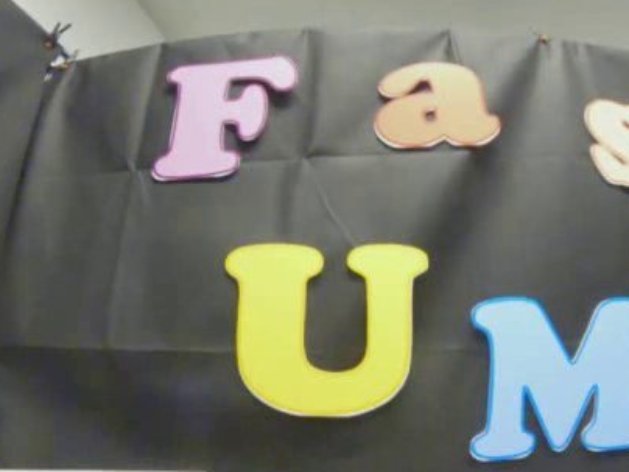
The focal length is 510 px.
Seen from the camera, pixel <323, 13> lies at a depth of 2.527 metres.
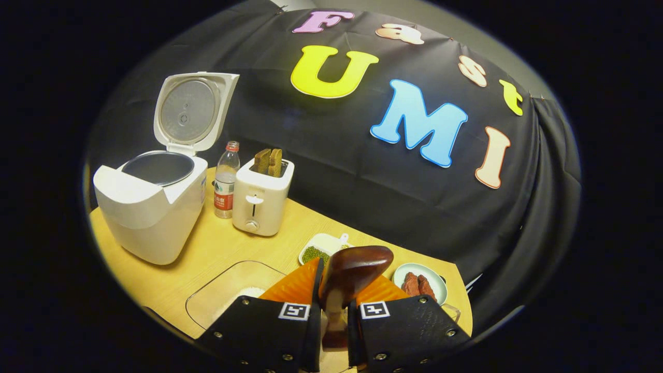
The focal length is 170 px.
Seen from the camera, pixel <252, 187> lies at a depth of 0.315 metres.
